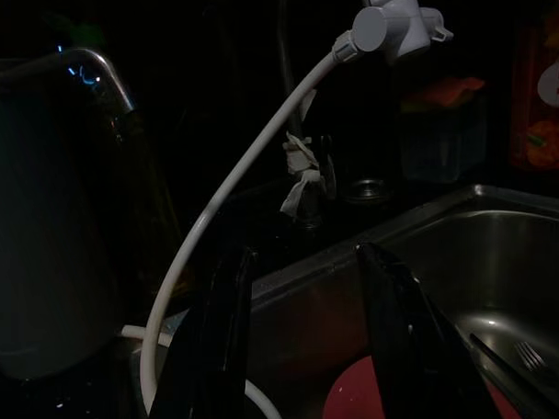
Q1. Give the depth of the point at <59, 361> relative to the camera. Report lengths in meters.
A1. 0.310 m

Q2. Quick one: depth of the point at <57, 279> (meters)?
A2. 0.294 m

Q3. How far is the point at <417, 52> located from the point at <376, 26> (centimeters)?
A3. 4.4 cm

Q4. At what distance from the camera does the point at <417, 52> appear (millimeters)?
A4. 274 mm

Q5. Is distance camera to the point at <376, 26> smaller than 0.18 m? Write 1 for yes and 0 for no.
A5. 0

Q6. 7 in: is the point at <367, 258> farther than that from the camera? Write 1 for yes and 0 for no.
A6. 0

